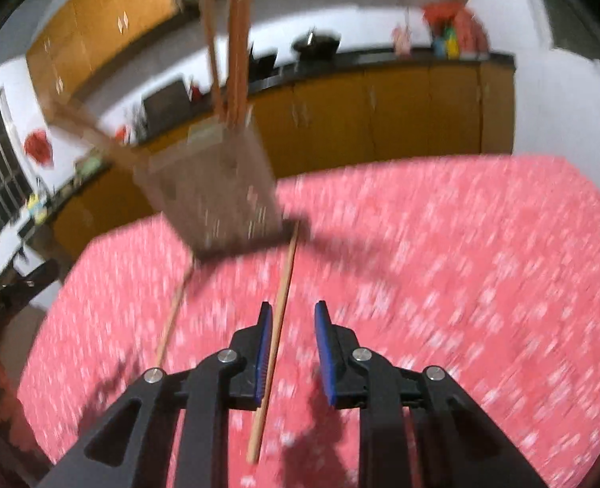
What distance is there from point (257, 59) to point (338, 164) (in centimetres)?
80.3

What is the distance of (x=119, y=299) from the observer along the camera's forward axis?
11.41 inches

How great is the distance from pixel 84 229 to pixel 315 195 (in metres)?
1.677

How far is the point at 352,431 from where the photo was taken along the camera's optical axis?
125mm

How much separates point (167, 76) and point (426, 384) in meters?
2.169

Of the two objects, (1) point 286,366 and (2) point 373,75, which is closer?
(1) point 286,366

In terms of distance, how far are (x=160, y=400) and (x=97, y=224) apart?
1860mm

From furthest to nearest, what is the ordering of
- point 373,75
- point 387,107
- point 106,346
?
point 387,107 → point 373,75 → point 106,346

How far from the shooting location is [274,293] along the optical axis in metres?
0.233

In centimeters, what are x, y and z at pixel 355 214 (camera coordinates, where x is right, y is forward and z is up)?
(6.8, 29.4, 3.6)

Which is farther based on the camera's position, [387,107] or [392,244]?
[387,107]

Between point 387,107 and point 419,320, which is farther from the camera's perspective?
point 387,107

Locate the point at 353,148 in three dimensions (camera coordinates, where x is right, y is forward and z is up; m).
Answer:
(0.309, 1.313, 0.551)

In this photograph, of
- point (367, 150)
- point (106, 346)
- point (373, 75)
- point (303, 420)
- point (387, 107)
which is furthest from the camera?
point (367, 150)

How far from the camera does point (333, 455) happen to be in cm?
11.4

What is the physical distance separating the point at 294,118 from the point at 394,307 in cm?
124.6

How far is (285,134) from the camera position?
1.252 metres

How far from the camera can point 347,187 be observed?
1.124 ft

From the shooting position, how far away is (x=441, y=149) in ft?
4.204

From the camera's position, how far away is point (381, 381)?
65mm

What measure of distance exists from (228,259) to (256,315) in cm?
9.5

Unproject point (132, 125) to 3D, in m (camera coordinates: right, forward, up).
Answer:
(-1.373, 1.492, 0.989)

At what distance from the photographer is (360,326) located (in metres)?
0.185
